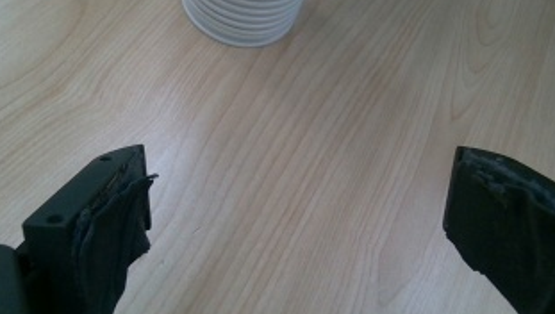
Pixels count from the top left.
- the spot at column 516, row 29 or the spot at column 307, row 266 nearer camera: The spot at column 307, row 266.
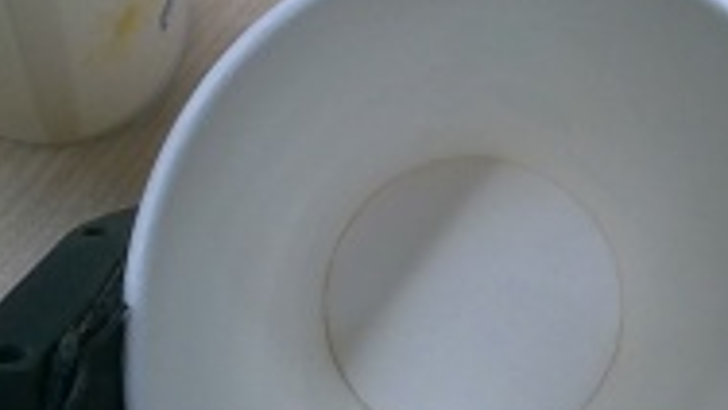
- the spot at column 458, row 346 or the spot at column 48, row 315 nearer camera: The spot at column 48, row 315.
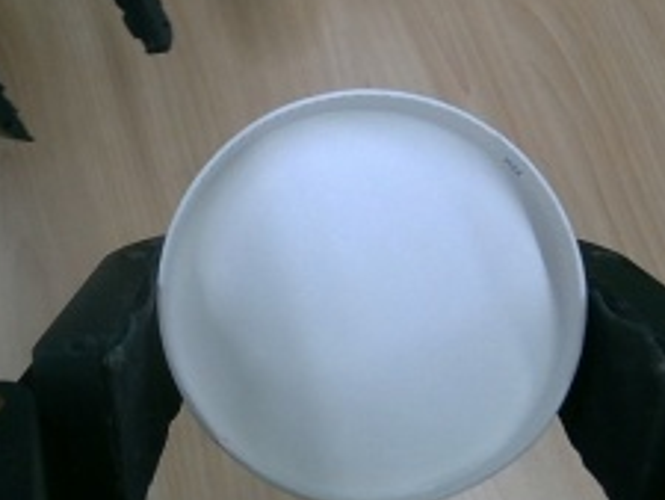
- the spot at column 113, row 477 or the spot at column 276, row 42 nearer camera: The spot at column 113, row 477.
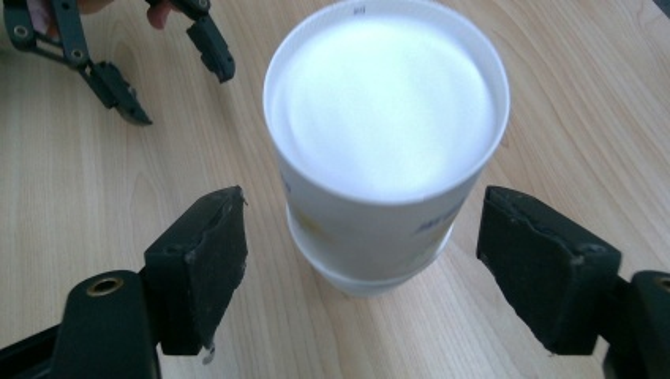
- the spot at column 334, row 179 or the spot at column 158, row 90 nearer camera: The spot at column 334, row 179.
